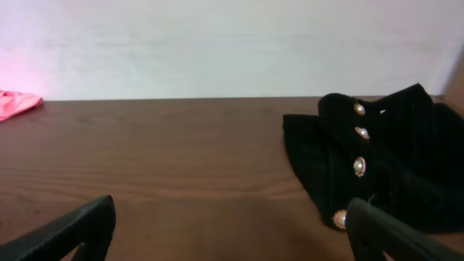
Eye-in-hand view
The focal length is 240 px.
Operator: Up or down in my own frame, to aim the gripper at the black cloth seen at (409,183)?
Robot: down
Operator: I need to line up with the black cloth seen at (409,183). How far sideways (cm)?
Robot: 20.2 right
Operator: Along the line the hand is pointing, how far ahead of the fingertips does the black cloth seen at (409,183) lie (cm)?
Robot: 14.3
